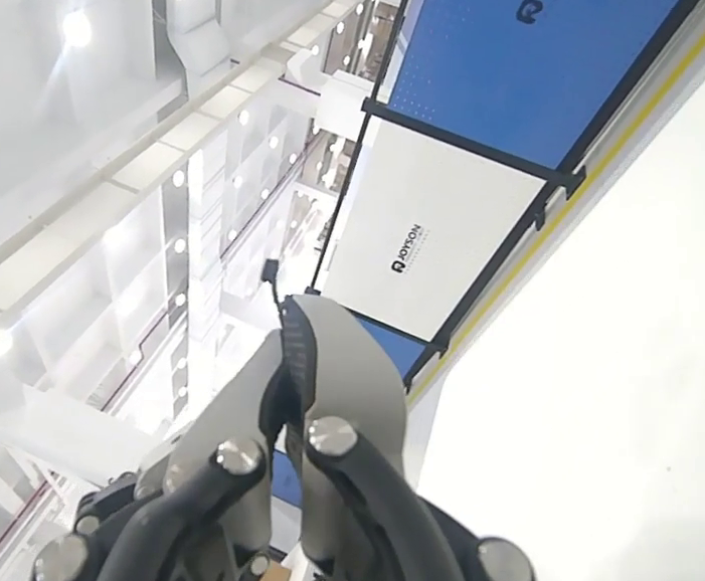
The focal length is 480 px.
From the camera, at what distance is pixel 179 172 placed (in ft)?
31.392

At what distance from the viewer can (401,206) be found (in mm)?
2769

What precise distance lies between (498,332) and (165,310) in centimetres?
1044.4

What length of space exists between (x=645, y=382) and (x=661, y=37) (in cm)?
241.1

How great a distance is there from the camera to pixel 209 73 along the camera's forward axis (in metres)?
10.389

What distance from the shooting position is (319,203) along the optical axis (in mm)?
11050

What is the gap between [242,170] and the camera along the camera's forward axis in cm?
1070.5

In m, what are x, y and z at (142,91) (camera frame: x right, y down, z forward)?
(-4.357, -4.082, 9.278)

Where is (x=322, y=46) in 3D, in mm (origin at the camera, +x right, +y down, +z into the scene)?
(-786, -5829, 11567)

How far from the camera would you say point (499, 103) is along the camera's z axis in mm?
2370

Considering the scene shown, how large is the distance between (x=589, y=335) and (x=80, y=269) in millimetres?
8985

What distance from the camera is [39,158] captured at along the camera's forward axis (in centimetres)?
777.1

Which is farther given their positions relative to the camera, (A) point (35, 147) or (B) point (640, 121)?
(A) point (35, 147)

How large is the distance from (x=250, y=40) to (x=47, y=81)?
4.823 metres

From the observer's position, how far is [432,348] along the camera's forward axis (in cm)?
334.6

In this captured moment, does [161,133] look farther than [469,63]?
Yes

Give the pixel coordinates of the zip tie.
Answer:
[272,269]

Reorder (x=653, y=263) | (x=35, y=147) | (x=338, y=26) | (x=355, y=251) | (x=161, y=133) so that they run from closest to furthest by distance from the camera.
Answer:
1. (x=653, y=263)
2. (x=355, y=251)
3. (x=35, y=147)
4. (x=161, y=133)
5. (x=338, y=26)
